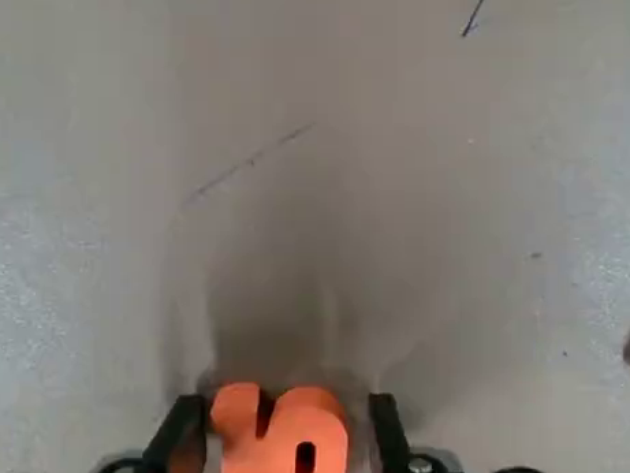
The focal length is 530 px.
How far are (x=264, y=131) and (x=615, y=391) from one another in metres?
0.131

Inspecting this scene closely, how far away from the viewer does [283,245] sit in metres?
0.150

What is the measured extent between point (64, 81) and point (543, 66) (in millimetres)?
128

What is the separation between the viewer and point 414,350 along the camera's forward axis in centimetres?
15.7

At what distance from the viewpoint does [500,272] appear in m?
0.152

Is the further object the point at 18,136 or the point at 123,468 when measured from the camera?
the point at 18,136

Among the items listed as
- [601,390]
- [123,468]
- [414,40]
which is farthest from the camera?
[601,390]

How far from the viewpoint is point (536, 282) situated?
6.01 inches

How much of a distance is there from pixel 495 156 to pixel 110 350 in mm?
124

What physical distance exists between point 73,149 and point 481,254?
0.385ft

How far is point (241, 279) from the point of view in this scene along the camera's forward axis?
0.152 meters

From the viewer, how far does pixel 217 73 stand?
0.459ft

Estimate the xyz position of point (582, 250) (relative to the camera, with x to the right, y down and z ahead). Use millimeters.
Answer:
(77, 4, 151)

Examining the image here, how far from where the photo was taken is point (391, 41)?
0.454 ft

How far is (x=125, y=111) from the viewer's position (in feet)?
0.465

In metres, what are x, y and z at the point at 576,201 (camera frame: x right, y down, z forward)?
(0.074, -0.010, 0.148)

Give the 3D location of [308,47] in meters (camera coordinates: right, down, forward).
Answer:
(-0.002, -0.050, 0.139)

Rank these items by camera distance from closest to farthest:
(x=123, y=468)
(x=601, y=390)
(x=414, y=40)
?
(x=123, y=468), (x=414, y=40), (x=601, y=390)

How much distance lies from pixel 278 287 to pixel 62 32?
8.9cm

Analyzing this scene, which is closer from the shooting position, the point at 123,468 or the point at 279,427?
the point at 123,468

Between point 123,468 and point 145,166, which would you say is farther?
point 145,166

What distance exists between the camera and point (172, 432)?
125 mm
